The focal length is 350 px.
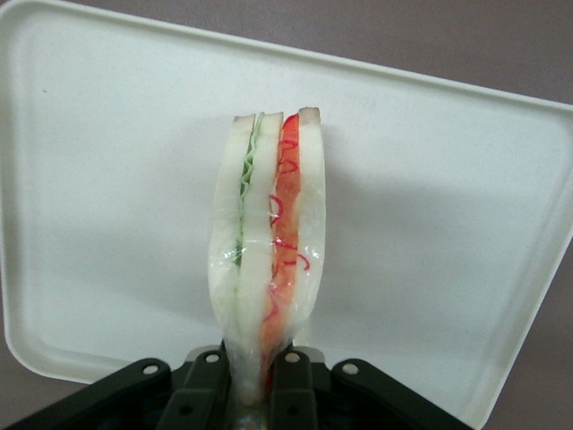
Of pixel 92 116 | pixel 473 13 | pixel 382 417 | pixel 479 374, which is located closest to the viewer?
pixel 382 417

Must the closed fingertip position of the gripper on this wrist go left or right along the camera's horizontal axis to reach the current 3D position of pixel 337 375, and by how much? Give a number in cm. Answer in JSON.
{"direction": "right", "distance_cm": 2.7}

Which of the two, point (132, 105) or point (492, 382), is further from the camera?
point (492, 382)

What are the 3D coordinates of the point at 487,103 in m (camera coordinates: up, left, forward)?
(0.072, -0.123, 0.213)

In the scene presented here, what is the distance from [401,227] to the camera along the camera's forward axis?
238 mm

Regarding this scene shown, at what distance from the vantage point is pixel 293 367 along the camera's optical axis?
4.39 inches

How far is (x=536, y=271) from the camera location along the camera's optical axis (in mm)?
245

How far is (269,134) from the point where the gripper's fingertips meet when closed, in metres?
0.093

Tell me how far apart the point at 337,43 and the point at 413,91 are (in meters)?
0.055

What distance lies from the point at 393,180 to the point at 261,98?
100mm

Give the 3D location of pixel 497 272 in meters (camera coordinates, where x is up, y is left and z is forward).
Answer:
(-0.038, -0.148, 0.246)

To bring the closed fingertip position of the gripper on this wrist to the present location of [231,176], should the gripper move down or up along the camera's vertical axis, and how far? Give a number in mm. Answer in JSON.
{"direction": "up", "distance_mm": 72}

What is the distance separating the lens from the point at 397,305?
0.255 m

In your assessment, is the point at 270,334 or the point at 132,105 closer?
the point at 270,334

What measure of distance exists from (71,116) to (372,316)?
0.816 feet

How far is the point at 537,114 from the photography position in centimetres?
21.4

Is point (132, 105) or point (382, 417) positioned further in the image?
point (132, 105)

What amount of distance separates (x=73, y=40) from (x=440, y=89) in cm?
22.6

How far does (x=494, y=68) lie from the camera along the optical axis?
0.208m

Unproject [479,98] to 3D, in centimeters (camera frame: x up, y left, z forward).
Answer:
(7.5, -11.7, 21.2)

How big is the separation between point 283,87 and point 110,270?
17.9 cm

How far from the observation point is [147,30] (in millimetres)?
207

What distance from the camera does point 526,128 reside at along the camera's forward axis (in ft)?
0.712

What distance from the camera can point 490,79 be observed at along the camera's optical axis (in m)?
0.210

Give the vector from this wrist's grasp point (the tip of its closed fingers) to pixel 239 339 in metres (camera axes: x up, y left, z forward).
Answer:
(0.009, 0.006, -0.038)

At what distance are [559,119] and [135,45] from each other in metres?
0.265

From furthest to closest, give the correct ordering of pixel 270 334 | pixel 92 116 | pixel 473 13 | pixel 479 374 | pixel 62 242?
pixel 479 374, pixel 62 242, pixel 92 116, pixel 473 13, pixel 270 334
